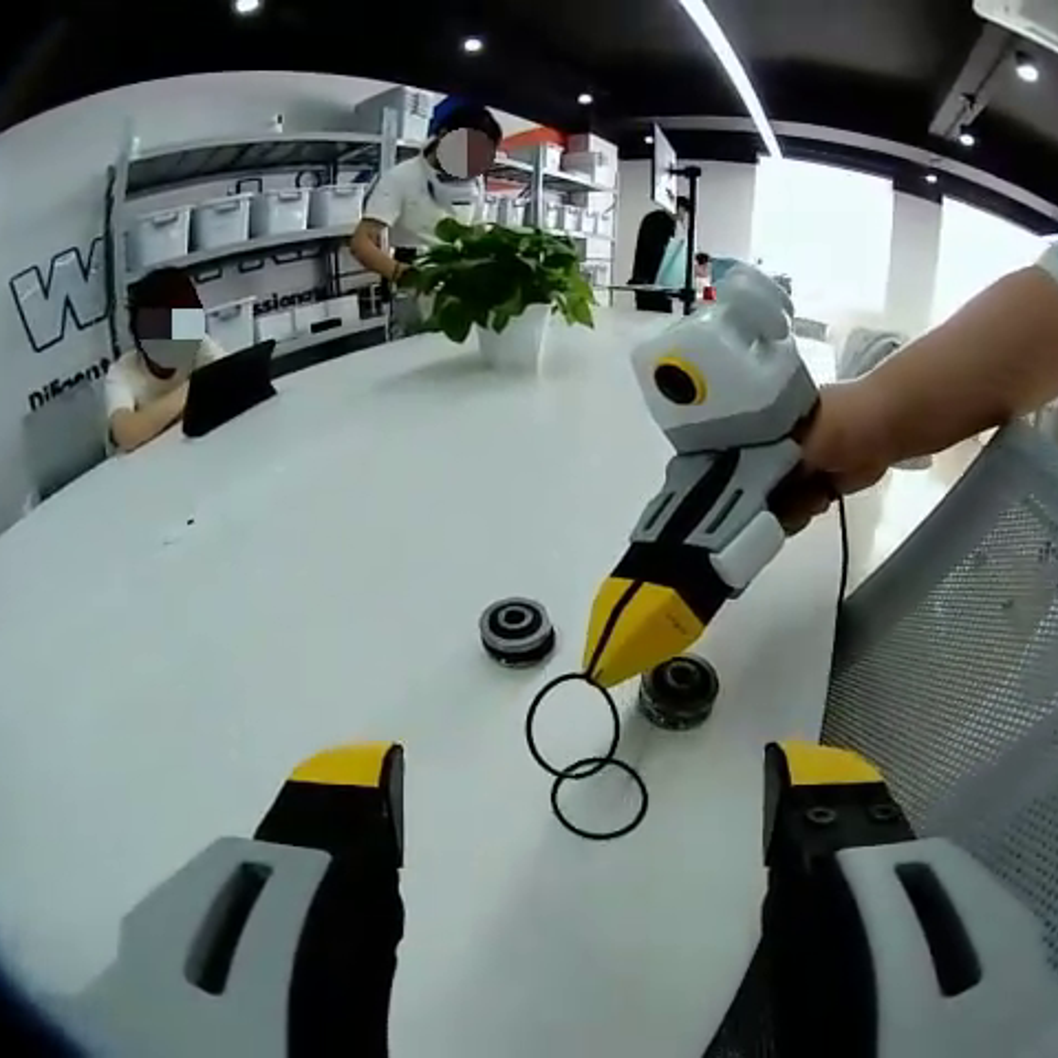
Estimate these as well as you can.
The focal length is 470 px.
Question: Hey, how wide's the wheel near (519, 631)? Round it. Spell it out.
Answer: four centimetres

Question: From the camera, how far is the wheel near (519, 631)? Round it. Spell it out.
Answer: twenty-six centimetres

